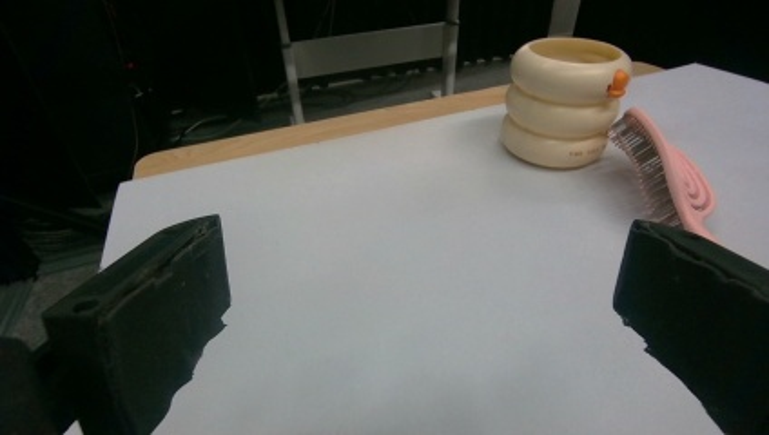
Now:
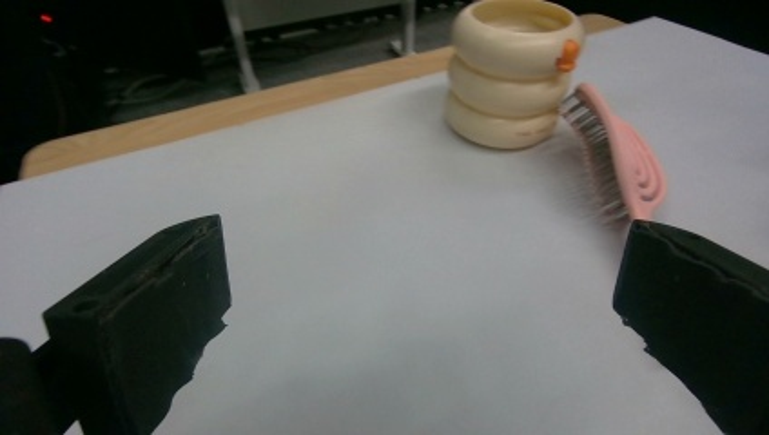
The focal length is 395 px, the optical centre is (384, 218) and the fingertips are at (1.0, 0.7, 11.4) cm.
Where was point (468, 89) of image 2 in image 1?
[525, 113]
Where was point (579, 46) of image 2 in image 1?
[628, 76]
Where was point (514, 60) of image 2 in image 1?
[569, 86]
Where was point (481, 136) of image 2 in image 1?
[535, 156]
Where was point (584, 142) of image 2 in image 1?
[635, 161]
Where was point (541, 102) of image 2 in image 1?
[592, 125]
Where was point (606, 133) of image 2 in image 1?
[656, 150]
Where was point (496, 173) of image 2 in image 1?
[548, 188]
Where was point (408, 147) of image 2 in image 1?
[468, 165]
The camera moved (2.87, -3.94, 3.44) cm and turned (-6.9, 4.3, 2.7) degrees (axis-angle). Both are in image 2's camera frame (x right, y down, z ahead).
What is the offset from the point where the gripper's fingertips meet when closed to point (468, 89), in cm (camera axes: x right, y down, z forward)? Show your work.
In image 1: (525, 113)
Lens distortion: small
With the camera's turn undone = (525, 113) rotated by (6.9, -4.3, -2.7) degrees = (491, 57)
Shift in y = 57 - 89 = -32 px
Pixels from centre = 57 - 218 = -161 px
Depth = (focal length · move down - pixels from centre · move ahead) / shift = (395 · (-3.94) - (-161) · 3.44) / (-32) = (-1556.3 - (-553.84)) / (-32) = -1002.46 / (-32) = 31.3 cm
Right of the camera = (x - centre x) · depth / focal length = (468 - 384) · 31.3 / 395 = 6.7 cm
Down from the camera = (y - centre y) · depth / focal length = (89 - 218) · 31.3 / 395 = -10.2 cm
Offset = (right, down, depth) - fingertips = (6.7, -10.2, 31.3) - (1.0, 0.7, 11.4) = (5.7, -10.9, 19.9) cm
If I closed now, would that point be between the fingertips? no
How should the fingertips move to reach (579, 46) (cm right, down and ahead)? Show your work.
In image 1: (628, 76)
Lens distortion: small
With the camera's turn undone = (628, 76) rotated by (6.9, -4.3, -2.7) degrees = (592, 16)
Shift in y = 16 - 46 = -30 px
Pixels from centre = 16 - 218 = -202 px
Depth = (focal length · move down - pixels from centre · move ahead) / shift = (395 · (-3.94) - (-202) · 3.44) / (-30) = (-1556.3 - (-694.88)) / (-30) = -861.42 / (-30) = 28.7 cm
Right of the camera ≈ 14.3 cm
Down from the camera ≈ -12.7 cm
Offset = (right, down, depth) - fingertips = (14.3, -12.7, 28.7) - (1.0, 0.7, 11.4) = (13.3, -13.4, 17.3) cm
If I closed now, would that point be between the fingertips? no
